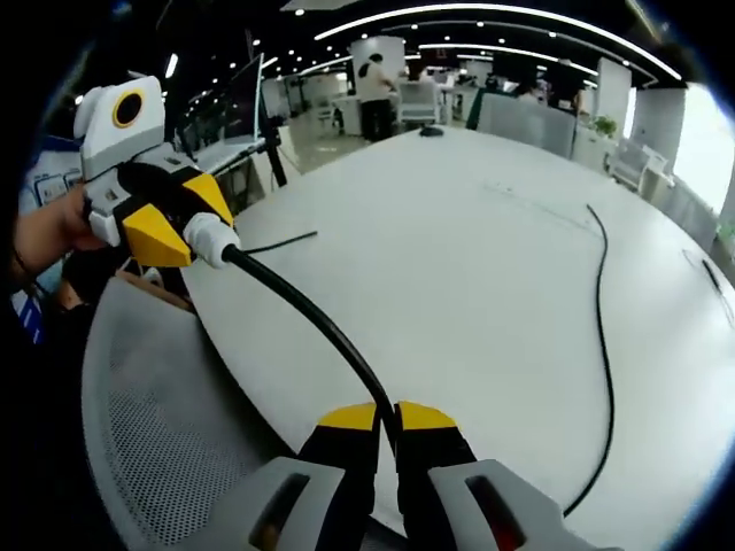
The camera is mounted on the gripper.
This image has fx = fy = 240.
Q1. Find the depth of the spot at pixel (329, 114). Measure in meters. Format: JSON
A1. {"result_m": 3.604}

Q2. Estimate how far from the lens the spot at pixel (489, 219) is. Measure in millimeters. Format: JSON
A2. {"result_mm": 391}

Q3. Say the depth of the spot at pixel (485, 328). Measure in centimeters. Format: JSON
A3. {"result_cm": 25.1}

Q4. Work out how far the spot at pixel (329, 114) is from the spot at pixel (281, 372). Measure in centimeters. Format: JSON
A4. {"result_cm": 474.9}

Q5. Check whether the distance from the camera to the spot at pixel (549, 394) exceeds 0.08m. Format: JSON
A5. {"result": true}

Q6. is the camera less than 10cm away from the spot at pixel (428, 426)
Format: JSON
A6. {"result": true}

